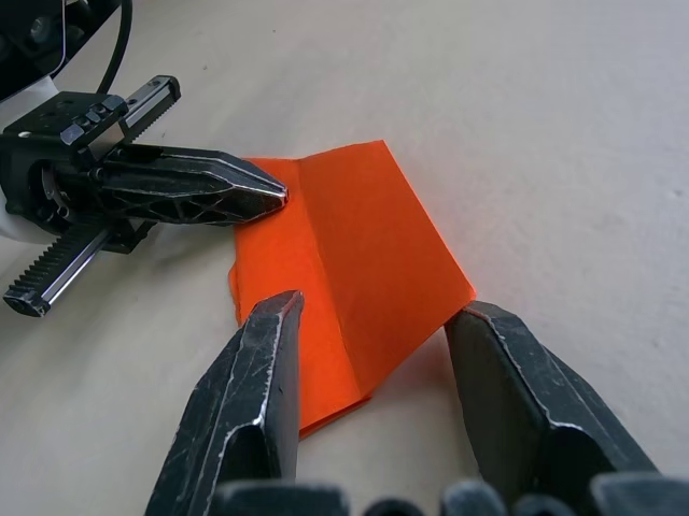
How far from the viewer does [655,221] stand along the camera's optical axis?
0.104 meters

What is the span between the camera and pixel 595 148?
0.123 m

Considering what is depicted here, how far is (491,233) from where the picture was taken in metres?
0.126

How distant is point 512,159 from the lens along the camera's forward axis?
13.5cm

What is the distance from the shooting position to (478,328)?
3.22 inches

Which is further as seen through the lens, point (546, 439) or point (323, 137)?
point (323, 137)

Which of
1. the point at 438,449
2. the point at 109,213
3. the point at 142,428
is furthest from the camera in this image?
the point at 109,213

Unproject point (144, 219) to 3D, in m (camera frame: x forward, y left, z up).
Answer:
(0.169, 0.080, 0.015)

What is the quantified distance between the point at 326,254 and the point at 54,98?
0.412 feet

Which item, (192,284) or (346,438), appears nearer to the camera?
(346,438)

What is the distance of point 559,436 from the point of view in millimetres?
60

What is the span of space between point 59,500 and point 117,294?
8.1 centimetres

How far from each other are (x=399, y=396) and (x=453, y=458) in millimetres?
20

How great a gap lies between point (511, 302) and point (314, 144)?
0.372 ft

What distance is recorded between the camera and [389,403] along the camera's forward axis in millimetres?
108

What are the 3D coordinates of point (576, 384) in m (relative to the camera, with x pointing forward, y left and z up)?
(0.066, -0.037, -0.021)

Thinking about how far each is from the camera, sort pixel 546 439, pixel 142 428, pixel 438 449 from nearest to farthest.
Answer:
pixel 546 439 → pixel 438 449 → pixel 142 428

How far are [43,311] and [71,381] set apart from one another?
39 mm

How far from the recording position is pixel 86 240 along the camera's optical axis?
163mm

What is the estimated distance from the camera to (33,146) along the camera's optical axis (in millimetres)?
145

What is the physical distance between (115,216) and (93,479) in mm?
97

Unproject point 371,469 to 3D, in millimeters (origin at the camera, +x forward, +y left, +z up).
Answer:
(99, -7, -51)

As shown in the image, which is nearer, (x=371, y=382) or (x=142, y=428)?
(x=371, y=382)
